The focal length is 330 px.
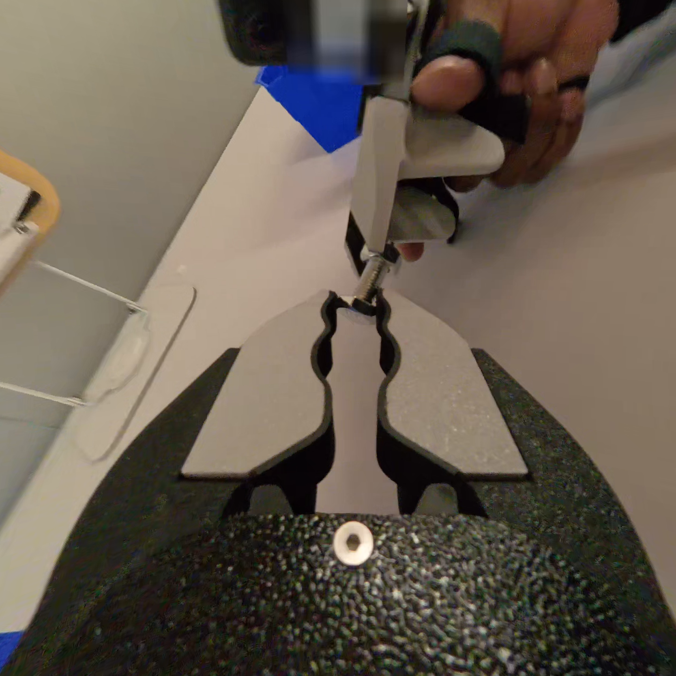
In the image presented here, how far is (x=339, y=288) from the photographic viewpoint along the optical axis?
0.877 feet

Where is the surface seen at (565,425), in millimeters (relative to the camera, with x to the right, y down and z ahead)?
(99, 37, 139)

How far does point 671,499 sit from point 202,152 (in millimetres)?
758

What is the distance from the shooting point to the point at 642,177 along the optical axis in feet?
0.52

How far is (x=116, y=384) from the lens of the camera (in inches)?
16.80

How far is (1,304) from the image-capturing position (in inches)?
17.62

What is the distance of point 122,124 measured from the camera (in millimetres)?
526

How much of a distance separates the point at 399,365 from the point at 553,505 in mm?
44

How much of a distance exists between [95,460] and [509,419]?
443 mm

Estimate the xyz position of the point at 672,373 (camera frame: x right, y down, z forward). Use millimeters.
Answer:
(134, 14, 123)

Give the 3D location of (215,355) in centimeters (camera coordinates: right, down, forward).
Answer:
(-12.1, 1.6, 33.5)

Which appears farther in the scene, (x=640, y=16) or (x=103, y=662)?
(x=640, y=16)

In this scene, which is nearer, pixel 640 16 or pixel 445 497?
pixel 445 497

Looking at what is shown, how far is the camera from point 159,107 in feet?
1.85

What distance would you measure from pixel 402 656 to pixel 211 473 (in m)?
0.04

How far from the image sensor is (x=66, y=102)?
47.6cm

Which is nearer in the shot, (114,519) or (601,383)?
(114,519)

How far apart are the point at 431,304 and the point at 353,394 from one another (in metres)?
0.08

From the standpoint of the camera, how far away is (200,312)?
1.311 feet

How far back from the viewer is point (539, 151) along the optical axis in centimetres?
16.7

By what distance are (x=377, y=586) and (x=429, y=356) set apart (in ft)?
0.19
